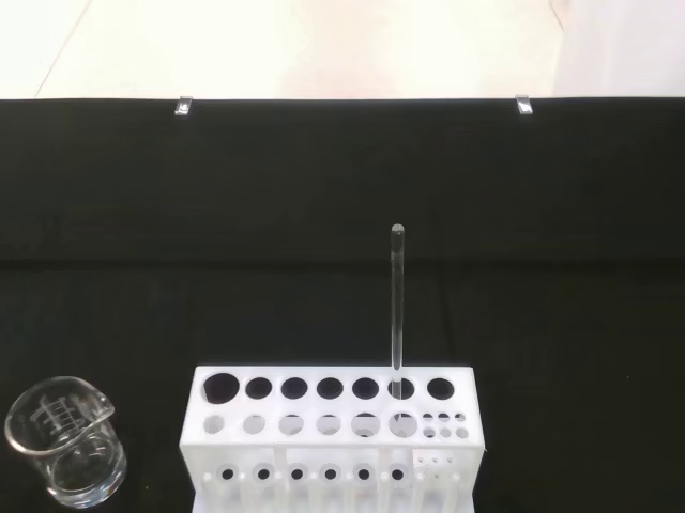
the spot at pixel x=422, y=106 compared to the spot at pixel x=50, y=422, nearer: the spot at pixel x=50, y=422
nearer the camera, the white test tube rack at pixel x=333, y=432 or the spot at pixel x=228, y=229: the white test tube rack at pixel x=333, y=432
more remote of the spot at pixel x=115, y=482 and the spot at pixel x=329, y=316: the spot at pixel x=329, y=316
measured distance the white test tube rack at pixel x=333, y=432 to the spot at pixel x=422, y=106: 23.5 inches
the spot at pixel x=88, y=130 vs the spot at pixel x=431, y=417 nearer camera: the spot at pixel x=431, y=417
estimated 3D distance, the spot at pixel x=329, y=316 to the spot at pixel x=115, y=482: 10.0 inches
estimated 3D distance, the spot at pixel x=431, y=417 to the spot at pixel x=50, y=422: 11.9 inches
